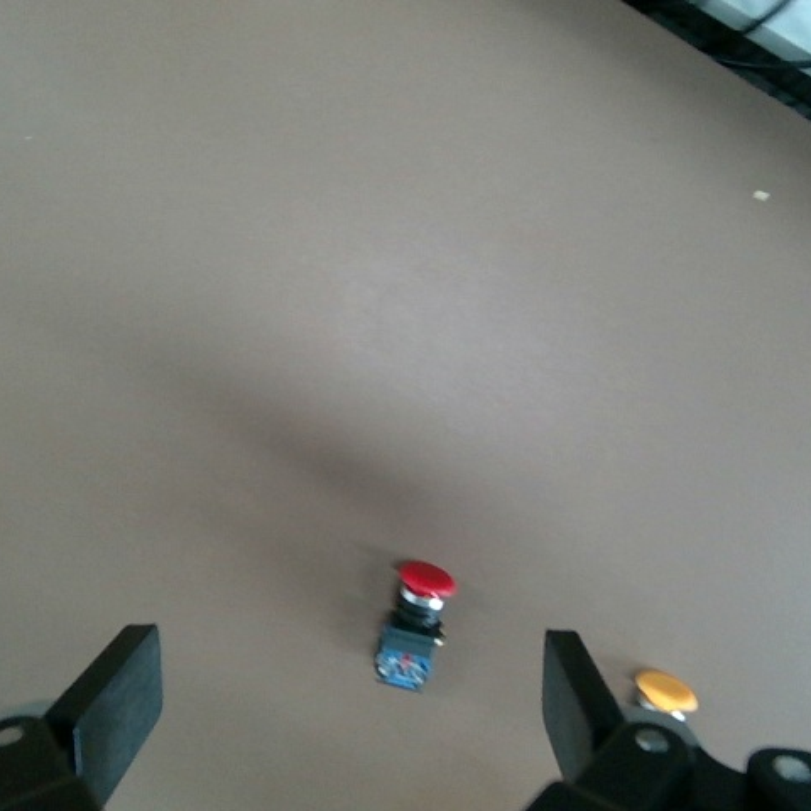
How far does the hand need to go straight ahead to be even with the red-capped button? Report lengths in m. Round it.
0.26 m
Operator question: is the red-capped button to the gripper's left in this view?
No
